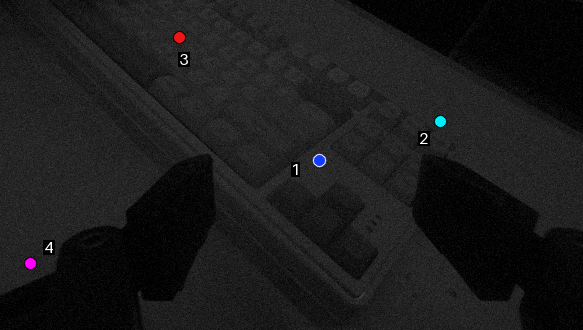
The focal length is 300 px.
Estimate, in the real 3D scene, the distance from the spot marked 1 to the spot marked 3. Roughly 5.3 inches.
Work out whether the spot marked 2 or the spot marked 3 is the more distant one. The spot marked 2.
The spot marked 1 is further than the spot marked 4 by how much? Roughly 2.0 inches.
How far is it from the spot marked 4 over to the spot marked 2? Roughly 12.6 inches.
